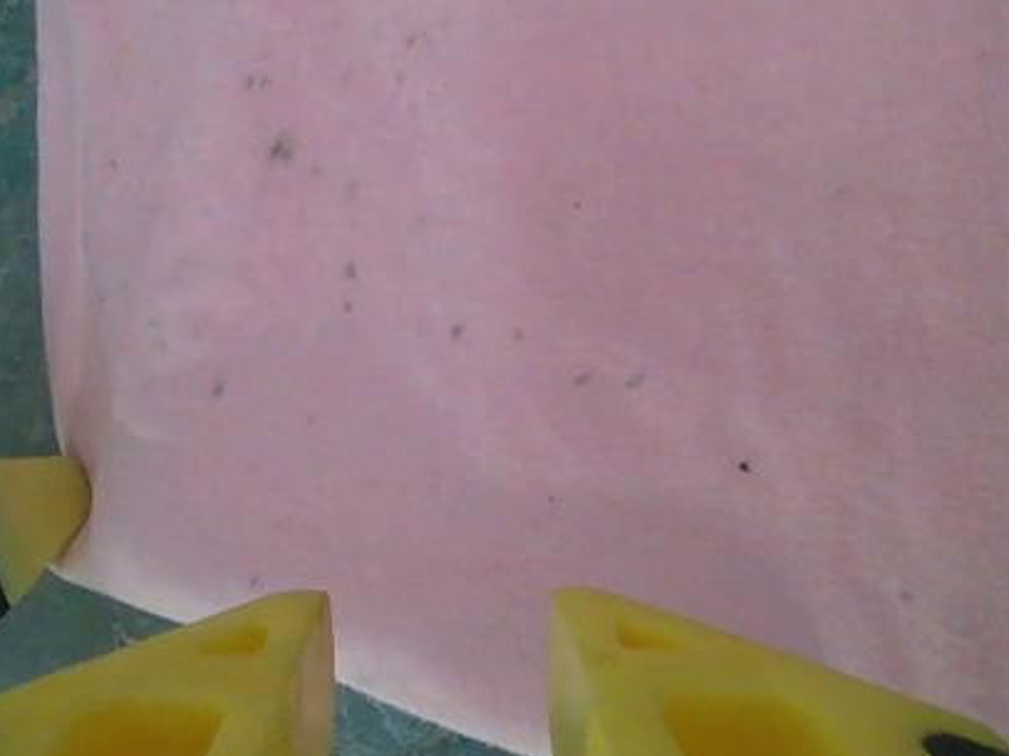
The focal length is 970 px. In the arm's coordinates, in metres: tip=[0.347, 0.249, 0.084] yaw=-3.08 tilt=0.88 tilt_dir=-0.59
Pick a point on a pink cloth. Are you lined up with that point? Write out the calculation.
Pink cloth: pixel (593, 102)
Spot straight below the gripper: (737, 527)
Error right in the image ≈ -0.024 m
Error up in the image ≈ 0.064 m
Image right, in the arm's axes = (cos(yaw), sin(yaw)) = (cos(-3.08), sin(-3.08)) = (-0.998, -0.062)
Image up, in the arm's axes = (-sin(yaw), cos(yaw)) = (0.062, -0.998)
Move = error right × image right + error up × image up = -0.024 × (-0.998, -0.062) + 0.064 × (0.062, -0.998) = (0.028, -0.062) m
Target = tip + move = (0.347, 0.249) + (0.028, -0.062) = (0.375, 0.187) m
Distance to move = √(0.028² + (-0.062)²) = 0.068 m
Lined up (within 0.02 m)? 0.068 ≥ 0.02, so no
